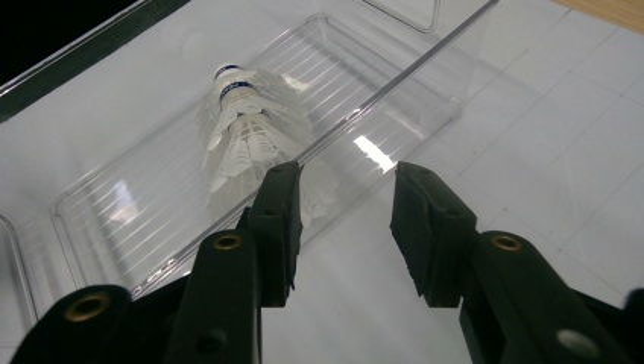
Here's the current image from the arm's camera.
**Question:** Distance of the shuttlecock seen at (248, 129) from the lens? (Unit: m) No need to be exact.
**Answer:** about 0.16m

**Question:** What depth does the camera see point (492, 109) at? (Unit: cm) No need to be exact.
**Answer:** about 20cm

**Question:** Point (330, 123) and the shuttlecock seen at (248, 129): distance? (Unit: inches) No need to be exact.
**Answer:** about 3in

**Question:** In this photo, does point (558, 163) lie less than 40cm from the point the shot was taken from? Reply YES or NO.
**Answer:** YES

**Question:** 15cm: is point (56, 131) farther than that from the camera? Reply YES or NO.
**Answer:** YES

